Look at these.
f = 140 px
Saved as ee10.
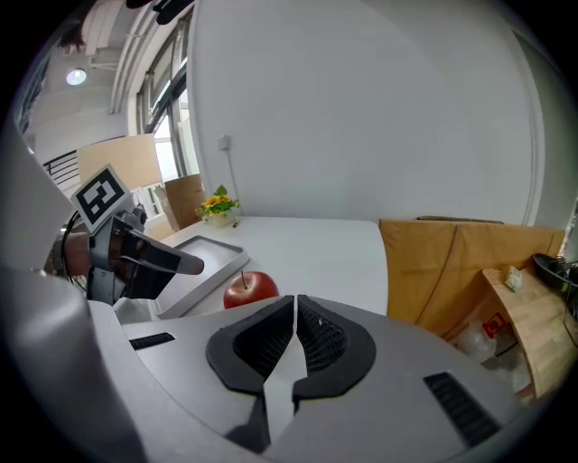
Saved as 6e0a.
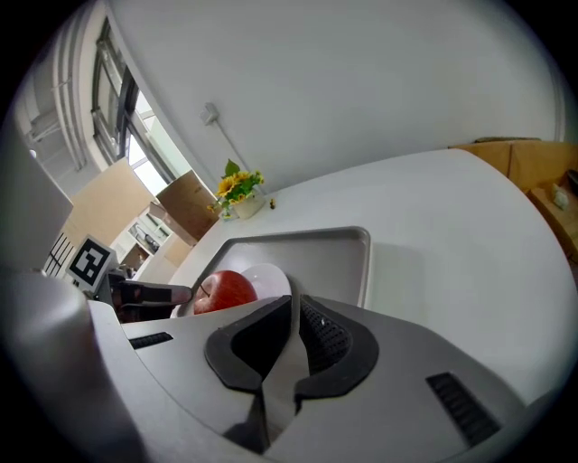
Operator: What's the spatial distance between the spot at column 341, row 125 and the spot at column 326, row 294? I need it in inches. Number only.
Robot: 21.7
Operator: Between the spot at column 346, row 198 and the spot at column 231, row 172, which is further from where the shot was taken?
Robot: spot at column 231, row 172
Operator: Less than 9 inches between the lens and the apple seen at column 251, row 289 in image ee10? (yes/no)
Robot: Yes
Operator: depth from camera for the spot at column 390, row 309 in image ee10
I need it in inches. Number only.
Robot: 17.7
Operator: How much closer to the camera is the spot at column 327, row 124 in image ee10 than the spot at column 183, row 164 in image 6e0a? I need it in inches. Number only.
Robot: 25.6
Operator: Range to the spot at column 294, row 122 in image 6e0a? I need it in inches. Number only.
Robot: 17.9
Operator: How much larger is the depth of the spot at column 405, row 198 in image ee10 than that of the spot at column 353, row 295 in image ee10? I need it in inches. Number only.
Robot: 11.4
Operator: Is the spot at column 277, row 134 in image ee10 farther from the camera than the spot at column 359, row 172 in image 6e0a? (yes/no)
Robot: Yes
